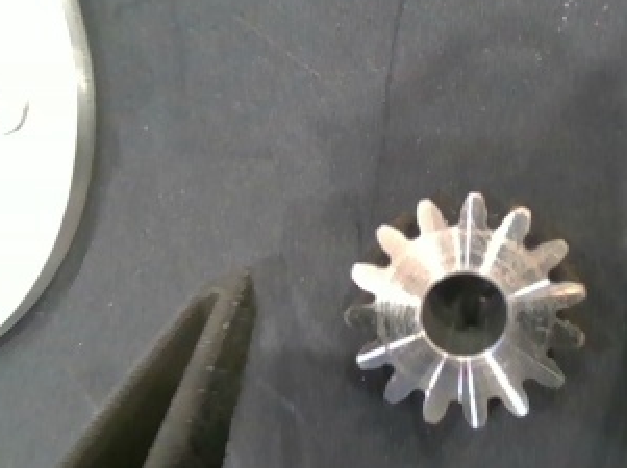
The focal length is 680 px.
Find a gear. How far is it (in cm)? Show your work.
Position in the image: (459, 315)
Opposite edges: (461, 403), (470, 194)
Apparent span = √((470 - 461)² + (403 - 194)²) = 209 px
Real span ≈ 3.8 cm
Depth = focal length · real span / apparent span = 680 · 3.8 / 209 = 12.4 cm
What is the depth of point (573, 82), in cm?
12.9
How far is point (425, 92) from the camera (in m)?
0.132
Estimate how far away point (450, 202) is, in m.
0.137
